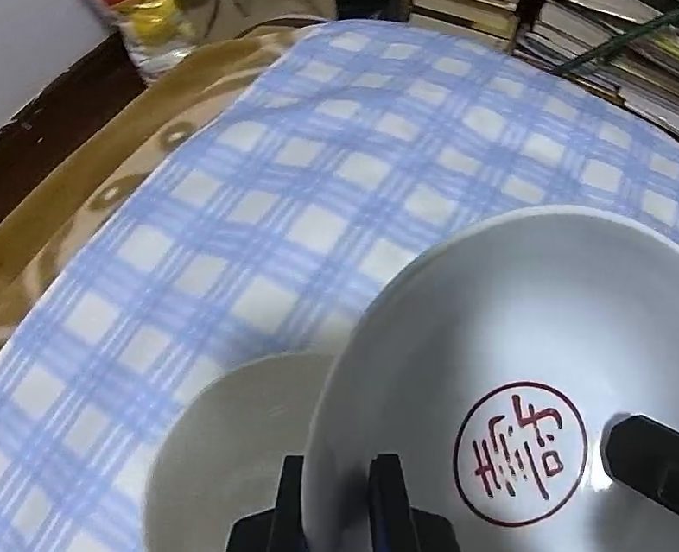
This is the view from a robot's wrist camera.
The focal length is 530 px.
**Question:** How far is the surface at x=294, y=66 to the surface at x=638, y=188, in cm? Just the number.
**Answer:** 30.5

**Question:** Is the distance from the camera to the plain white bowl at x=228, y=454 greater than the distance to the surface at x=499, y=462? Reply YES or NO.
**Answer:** YES

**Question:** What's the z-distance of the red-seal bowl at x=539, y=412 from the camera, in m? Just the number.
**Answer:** 0.140

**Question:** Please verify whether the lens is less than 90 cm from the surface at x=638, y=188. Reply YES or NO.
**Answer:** YES

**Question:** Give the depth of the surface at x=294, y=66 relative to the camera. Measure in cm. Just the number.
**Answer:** 44.8

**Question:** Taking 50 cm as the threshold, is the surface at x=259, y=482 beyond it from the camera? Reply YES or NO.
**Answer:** NO

